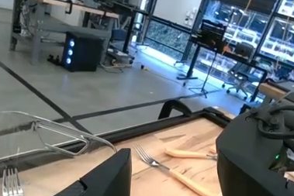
What direction, left or right, puts the gripper in line with the silver fork at (12, 187)?
left

How much up or down, in gripper terms, separates the jaws' aim from the silver fork at (12, 187) (centimeters)?
down by 15.2 centimeters

how far forward must the claw go to be level with the silver fork at (12, 187)
Give it in centimeters.
approximately 18.9 centimeters

